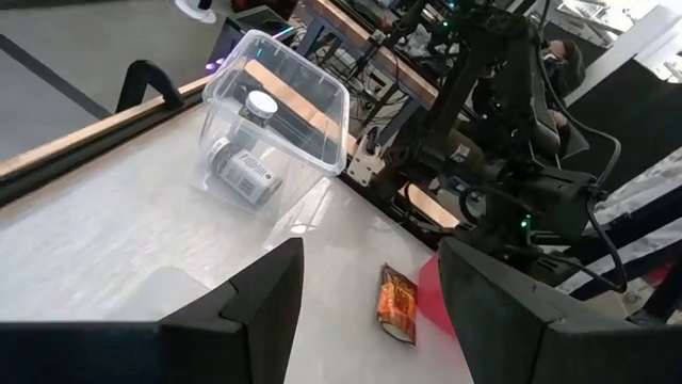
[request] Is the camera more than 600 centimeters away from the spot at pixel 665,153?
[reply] No.
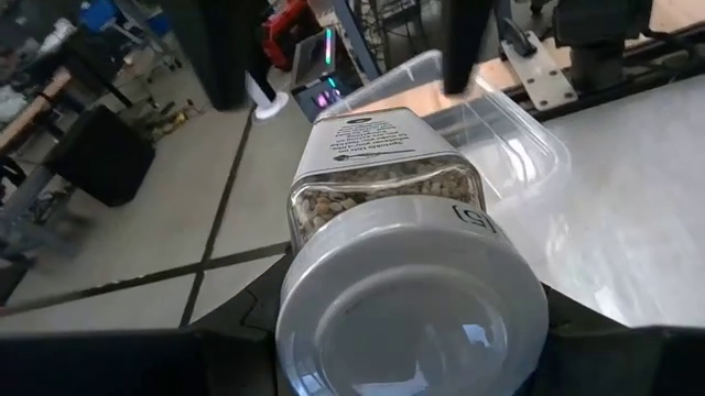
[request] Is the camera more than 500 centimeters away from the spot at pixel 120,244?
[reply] No.
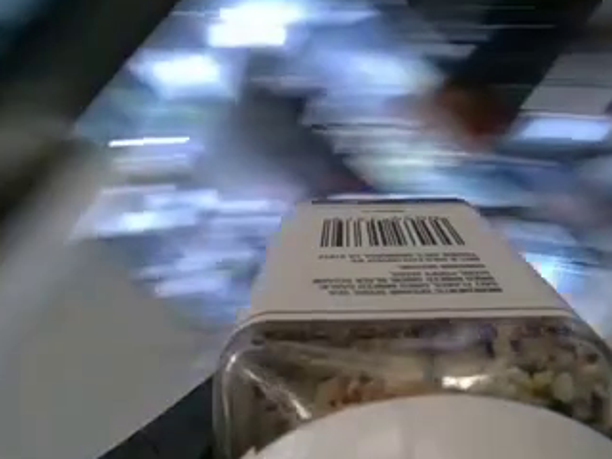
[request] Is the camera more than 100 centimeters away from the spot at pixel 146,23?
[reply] Yes.
